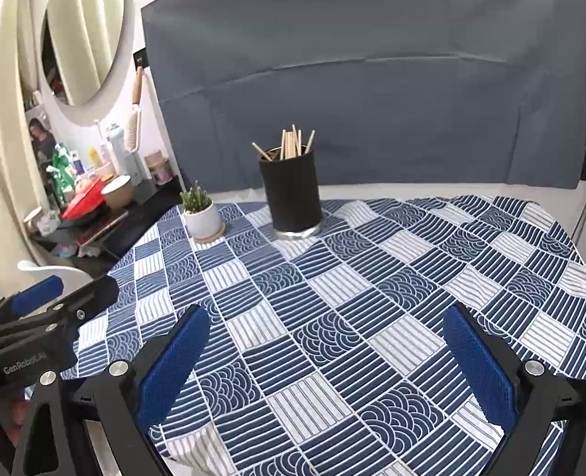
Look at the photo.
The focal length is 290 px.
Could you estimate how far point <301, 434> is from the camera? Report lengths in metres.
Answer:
0.267
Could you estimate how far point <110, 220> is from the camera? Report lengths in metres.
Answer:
0.677
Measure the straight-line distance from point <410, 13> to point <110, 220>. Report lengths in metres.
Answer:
0.880
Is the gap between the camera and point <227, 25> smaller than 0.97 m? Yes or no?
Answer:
Yes.
